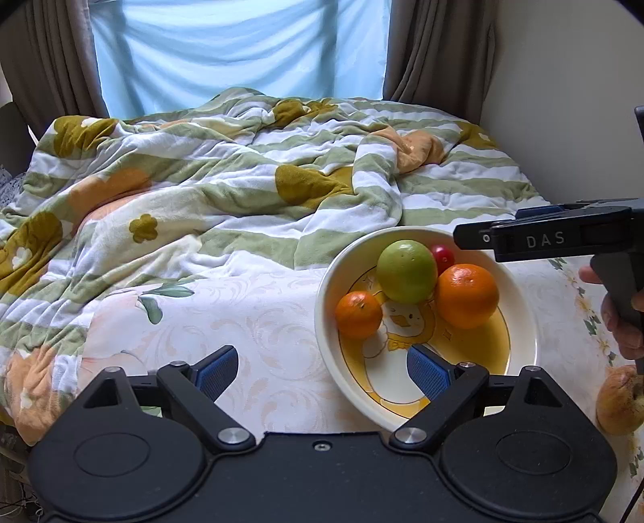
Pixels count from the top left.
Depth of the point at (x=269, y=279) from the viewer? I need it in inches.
11.3 inches.

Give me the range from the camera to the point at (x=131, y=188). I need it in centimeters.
60.0 centimeters.

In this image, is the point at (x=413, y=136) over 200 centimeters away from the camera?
No.

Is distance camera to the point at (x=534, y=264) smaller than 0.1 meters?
No.

